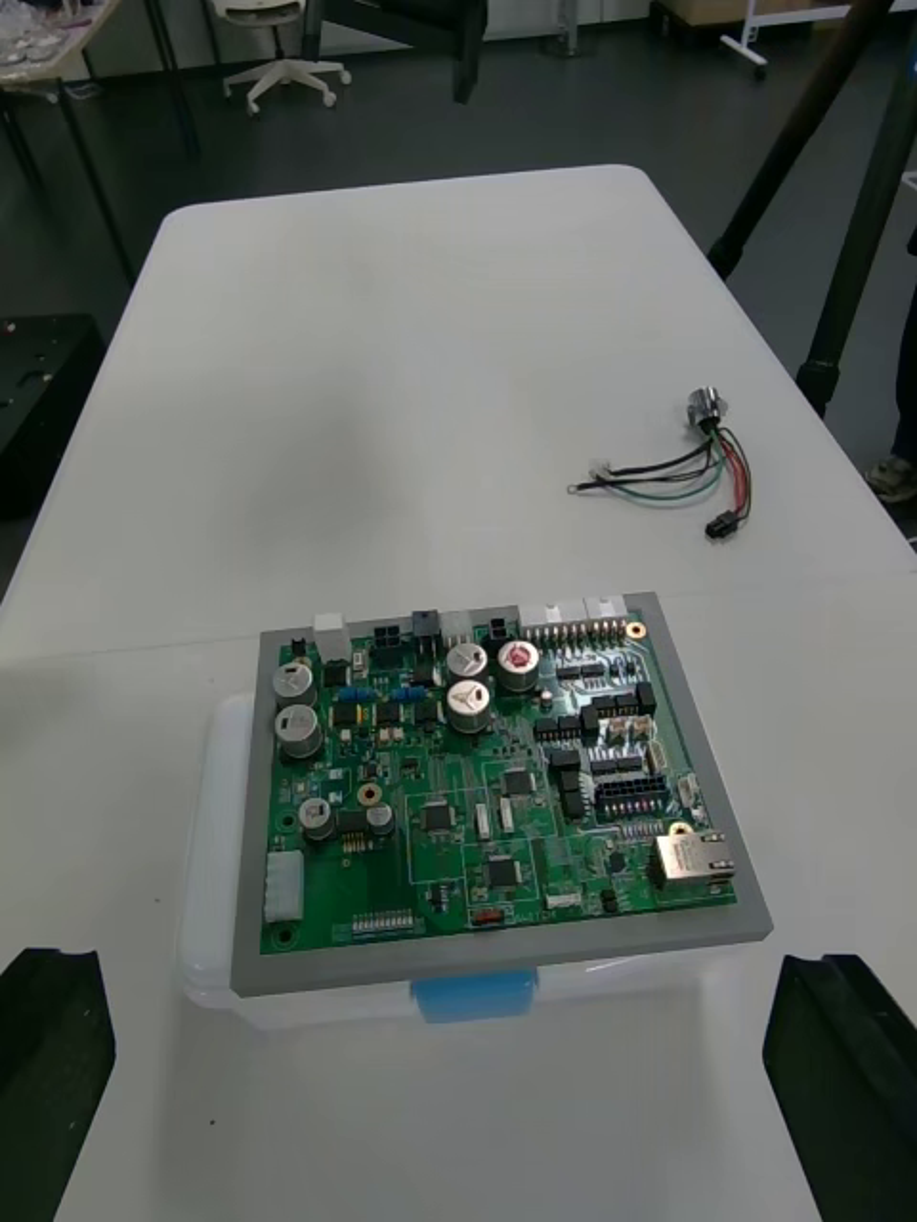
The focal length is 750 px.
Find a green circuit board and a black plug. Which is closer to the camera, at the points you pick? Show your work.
Green circuit board: at (583, 791), depth ≈ 29.7 cm
Black plug: at (726, 524), depth ≈ 59.3 cm
Depths: 29.7 < 59.3
Closer: green circuit board
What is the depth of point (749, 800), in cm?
44.5
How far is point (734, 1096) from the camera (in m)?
0.348
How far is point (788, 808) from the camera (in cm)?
44.1
